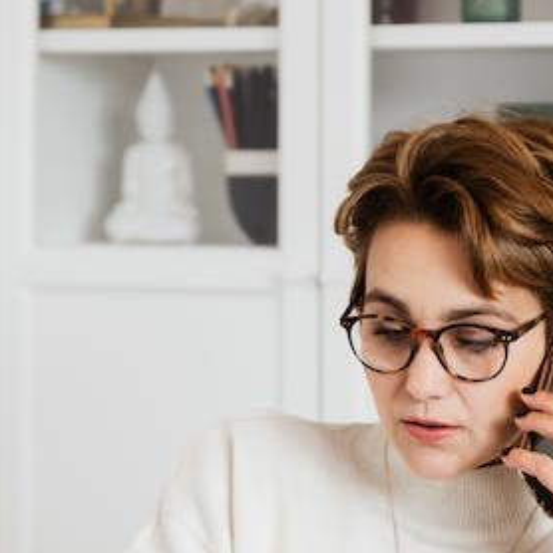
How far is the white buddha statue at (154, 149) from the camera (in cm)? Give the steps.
Edge pixels: (152, 71), (152, 244)
Real size ≈ 19.8 cm
Size in the image = 244 − 71 = 173 px
Focal length ≈ 3730 px
Distance = focal length × real size / size in the image = 3730 × 19.8 / 173 = 426.9 cm
